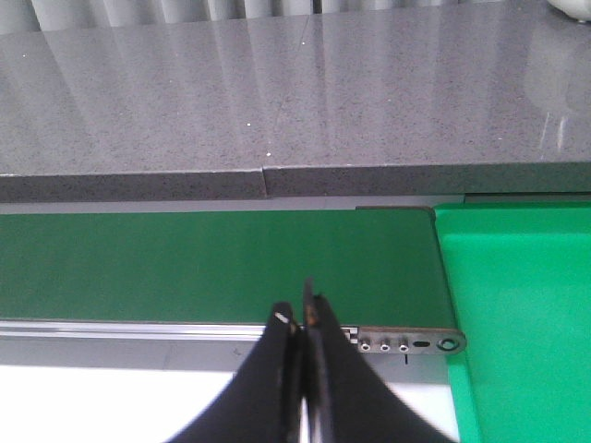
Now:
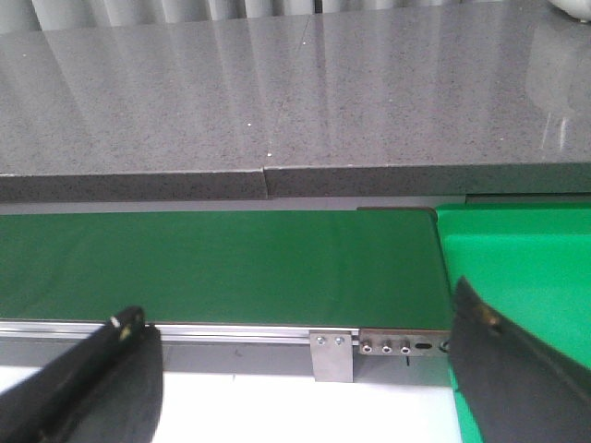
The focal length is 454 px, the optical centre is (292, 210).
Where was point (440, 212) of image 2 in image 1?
[438, 211]
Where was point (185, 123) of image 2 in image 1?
[184, 123]
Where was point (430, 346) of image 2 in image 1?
[429, 344]
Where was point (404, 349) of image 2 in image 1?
[403, 347]
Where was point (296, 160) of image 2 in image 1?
[295, 159]
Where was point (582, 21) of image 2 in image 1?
[580, 21]
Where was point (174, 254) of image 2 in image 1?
[173, 253]
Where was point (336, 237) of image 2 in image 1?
[335, 236]
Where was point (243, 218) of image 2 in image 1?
[242, 217]
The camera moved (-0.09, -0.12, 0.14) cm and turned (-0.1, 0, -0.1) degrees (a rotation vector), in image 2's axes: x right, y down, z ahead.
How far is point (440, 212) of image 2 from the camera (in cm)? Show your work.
Match in image 1: (438, 211)
Lens distortion: small
Corrected for the turn = (438, 211) rotated by (0.1, 0, 0.1) degrees = (438, 210)
Parallax in x = 438 - 440 = -2 px, too small to triangulate
Depth ≈ 51.7 cm
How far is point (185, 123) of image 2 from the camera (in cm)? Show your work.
Match in image 1: (184, 123)
Lens distortion: small
Corrected for the turn = (184, 123) rotated by (0.1, 0, 0.1) degrees = (184, 122)
Parallax in x = 184 - 185 = -1 px, too small to triangulate
Depth ≈ 61.5 cm
